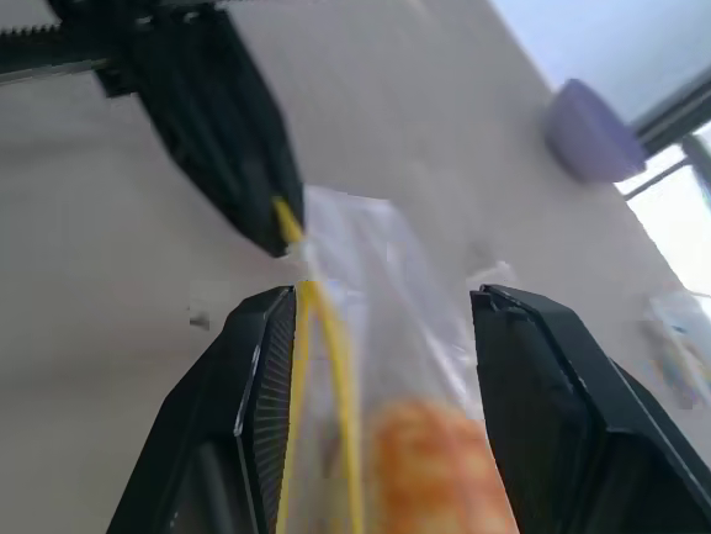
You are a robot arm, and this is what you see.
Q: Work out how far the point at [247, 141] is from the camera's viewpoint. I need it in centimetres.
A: About 14.8 cm.
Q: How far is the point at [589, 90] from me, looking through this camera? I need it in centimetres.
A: Estimated at 56.2 cm.
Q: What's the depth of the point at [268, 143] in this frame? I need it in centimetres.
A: Its depth is about 15.2 cm.
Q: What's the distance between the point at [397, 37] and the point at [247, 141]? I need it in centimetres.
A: 34.5 cm or so.
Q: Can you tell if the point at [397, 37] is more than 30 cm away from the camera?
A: yes
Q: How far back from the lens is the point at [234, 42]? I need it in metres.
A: Depth: 0.150 m.
